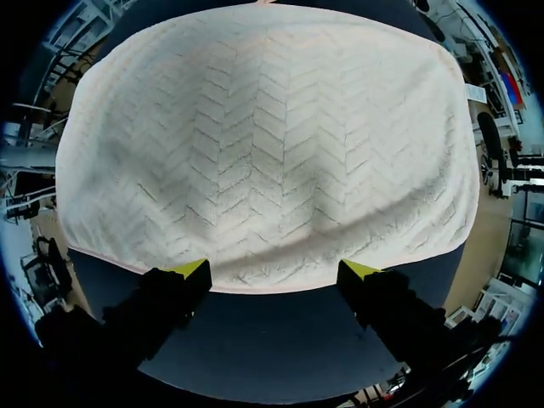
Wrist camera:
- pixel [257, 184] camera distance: 139 millimetres
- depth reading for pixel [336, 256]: 135 millimetres
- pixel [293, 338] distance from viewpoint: 159 millimetres
